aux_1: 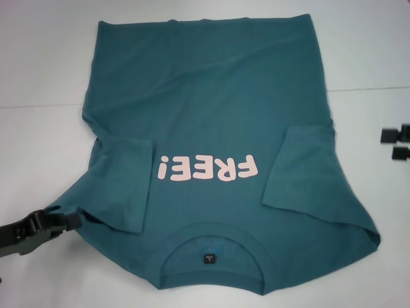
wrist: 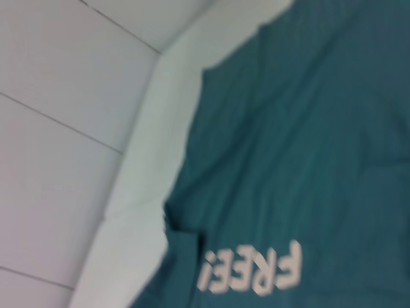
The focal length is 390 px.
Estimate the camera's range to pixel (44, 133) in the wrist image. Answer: 100.2 cm.
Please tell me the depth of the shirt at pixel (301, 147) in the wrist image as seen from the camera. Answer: 47.8 cm.
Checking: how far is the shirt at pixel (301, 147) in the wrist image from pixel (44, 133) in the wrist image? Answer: 75.1 cm.
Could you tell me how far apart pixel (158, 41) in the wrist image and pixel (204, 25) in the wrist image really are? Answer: 23.4 cm.
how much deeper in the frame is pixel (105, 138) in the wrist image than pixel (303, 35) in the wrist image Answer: 50.0 cm.
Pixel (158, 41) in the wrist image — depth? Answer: 123.5 cm.
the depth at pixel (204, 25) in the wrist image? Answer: 105.2 cm.
